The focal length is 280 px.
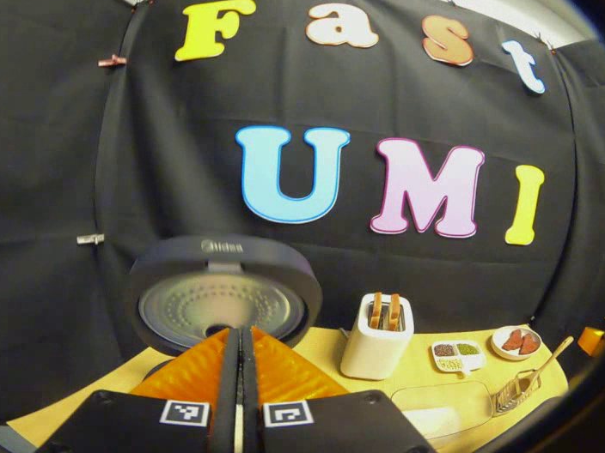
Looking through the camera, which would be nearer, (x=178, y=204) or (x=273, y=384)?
(x=273, y=384)

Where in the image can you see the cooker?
(222,301)

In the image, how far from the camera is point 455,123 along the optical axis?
678 millimetres

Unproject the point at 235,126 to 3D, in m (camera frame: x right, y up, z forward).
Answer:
(-0.194, 0.347, 0.770)

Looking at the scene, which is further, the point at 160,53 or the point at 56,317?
the point at 160,53

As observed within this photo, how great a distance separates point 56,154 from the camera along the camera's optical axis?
56.3cm

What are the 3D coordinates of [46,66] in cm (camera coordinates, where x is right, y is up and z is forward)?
(-74.5, 55.9, 41.3)

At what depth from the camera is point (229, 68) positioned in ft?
2.44

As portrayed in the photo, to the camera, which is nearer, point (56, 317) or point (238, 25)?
point (56, 317)

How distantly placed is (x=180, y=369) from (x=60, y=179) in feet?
2.91

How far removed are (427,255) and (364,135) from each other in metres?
0.43

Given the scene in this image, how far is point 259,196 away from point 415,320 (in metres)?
0.67

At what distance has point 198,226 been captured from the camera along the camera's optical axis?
808 millimetres

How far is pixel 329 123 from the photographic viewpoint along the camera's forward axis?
2.431 feet

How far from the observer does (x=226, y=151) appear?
78.4 centimetres

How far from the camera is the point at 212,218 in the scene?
2.643 ft

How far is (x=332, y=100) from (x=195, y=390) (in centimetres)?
81.9

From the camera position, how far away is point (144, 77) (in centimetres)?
74.2
